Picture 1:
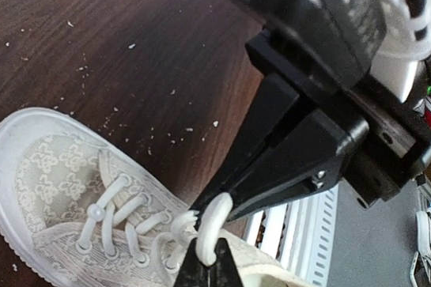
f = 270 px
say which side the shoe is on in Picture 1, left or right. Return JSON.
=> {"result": "left"}
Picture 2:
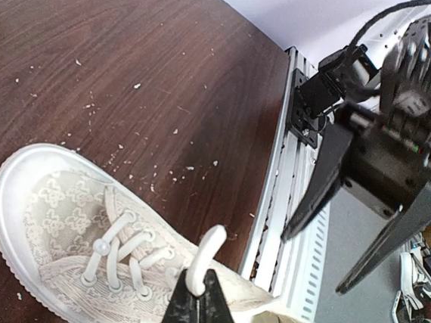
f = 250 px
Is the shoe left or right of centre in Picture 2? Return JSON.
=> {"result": "left"}
